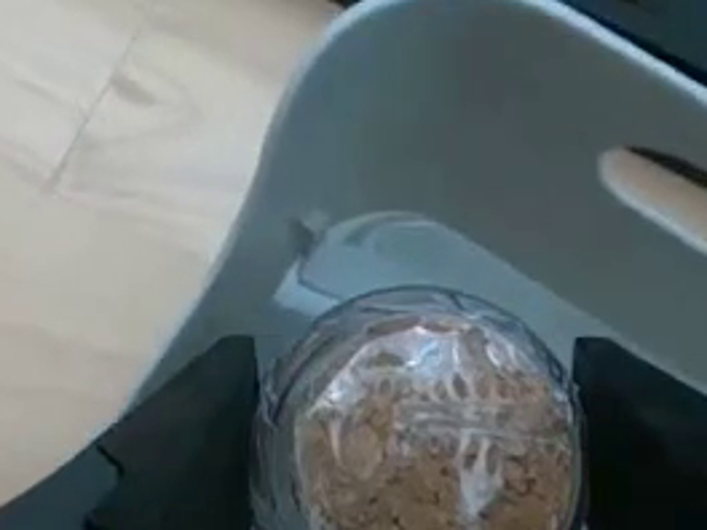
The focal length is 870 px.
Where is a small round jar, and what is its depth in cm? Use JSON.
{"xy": [419, 424], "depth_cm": 8.8}
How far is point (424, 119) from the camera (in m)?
0.125
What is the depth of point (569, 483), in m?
0.092
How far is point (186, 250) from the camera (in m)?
0.177
